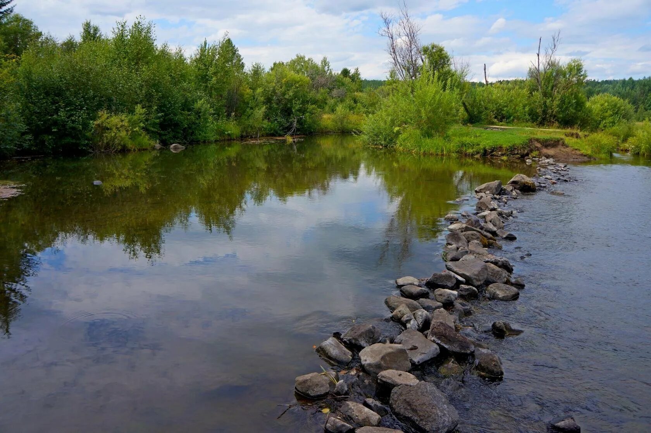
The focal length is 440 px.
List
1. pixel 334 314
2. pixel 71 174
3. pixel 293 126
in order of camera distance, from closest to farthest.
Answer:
1. pixel 334 314
2. pixel 71 174
3. pixel 293 126

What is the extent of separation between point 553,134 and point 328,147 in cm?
1743

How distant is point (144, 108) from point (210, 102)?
10.0 metres

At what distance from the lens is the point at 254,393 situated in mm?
5172

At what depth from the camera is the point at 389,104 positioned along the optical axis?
35.5 m

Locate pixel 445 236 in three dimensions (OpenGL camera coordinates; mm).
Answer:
(3164, -516, -11609)

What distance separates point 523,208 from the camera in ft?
49.8

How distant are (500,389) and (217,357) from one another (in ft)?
12.0

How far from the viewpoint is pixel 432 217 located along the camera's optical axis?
45.4 ft

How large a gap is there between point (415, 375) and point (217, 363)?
8.50 ft

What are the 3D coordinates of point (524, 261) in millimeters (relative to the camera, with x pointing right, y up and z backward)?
(4475, -1017, -9914)

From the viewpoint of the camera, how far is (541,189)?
1897cm

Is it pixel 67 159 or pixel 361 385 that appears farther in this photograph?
pixel 67 159

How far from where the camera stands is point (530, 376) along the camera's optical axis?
5680mm

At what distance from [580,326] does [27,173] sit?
73.3ft

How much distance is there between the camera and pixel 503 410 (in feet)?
16.4

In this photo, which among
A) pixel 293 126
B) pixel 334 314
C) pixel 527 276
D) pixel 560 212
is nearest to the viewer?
pixel 334 314

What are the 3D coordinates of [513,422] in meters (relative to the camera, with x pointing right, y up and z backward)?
(2.06, -2.25, -4.82)

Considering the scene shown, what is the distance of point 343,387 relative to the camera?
5.24m

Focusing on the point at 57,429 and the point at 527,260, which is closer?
the point at 57,429

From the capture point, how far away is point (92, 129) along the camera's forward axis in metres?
26.9

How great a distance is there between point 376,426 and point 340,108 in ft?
182

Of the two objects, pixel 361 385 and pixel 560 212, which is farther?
pixel 560 212
